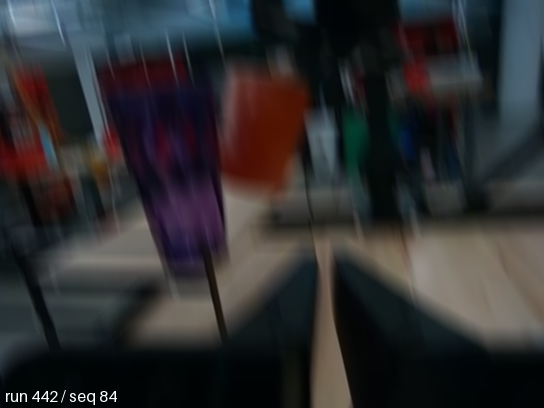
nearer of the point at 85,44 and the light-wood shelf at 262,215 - the light-wood shelf at 262,215
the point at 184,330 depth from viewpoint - 1.6 feet
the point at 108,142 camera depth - 9.2 feet
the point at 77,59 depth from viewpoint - 14.8 feet
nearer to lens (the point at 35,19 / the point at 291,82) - the point at 291,82
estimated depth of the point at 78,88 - 14.9 feet
